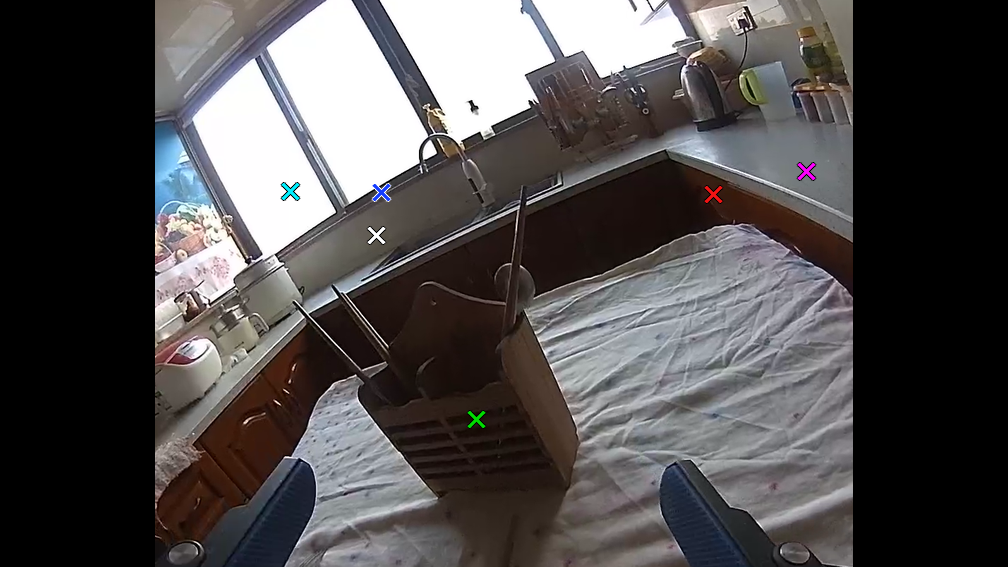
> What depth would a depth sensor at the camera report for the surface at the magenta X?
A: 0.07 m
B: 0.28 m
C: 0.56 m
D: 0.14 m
C
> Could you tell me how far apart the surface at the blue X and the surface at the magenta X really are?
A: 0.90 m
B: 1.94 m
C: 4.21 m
B
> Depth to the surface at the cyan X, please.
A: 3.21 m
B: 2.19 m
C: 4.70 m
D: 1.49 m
B
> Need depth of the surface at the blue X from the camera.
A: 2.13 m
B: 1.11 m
A
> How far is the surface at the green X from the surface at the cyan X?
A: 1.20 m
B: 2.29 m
B
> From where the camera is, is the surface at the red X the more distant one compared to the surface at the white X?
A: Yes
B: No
B
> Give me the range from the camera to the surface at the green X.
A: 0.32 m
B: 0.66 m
A
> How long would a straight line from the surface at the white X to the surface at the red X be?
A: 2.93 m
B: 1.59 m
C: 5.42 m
B
